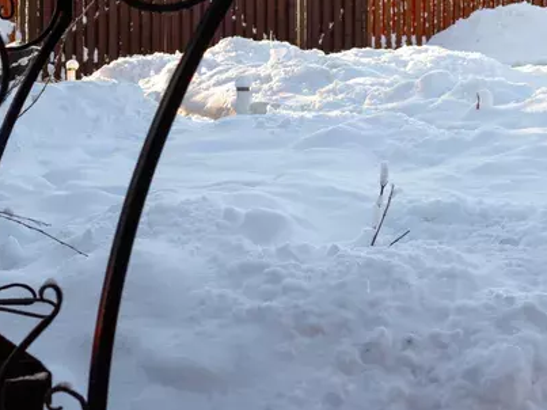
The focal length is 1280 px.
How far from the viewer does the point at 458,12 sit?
73.6 ft

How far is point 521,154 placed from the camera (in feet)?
28.7

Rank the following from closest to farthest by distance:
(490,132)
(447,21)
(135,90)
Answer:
1. (490,132)
2. (135,90)
3. (447,21)

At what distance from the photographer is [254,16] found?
19.9m

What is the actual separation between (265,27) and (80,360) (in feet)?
51.1

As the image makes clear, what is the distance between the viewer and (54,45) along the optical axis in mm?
3564

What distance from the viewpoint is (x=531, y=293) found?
494 centimetres

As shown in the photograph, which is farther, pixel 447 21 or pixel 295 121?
pixel 447 21

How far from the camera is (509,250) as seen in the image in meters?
6.07

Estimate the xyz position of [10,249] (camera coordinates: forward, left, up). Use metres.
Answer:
(5.81, 1.17, -0.19)

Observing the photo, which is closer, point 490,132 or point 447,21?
point 490,132

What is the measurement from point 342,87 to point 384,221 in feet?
17.7

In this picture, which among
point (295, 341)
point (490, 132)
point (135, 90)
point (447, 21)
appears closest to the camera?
point (295, 341)

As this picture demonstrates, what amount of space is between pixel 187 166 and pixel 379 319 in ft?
13.4

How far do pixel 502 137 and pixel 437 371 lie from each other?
16.7ft

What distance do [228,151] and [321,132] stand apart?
80 cm

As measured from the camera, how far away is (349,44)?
20.7 meters

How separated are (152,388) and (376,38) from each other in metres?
17.6

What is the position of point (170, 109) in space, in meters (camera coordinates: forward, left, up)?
(2.66, 0.21, 0.20)

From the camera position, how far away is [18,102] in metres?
3.59

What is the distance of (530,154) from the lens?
8704 millimetres

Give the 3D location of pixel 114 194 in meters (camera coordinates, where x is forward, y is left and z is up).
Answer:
(7.26, 0.89, 0.06)

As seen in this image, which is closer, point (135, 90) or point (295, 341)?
point (295, 341)
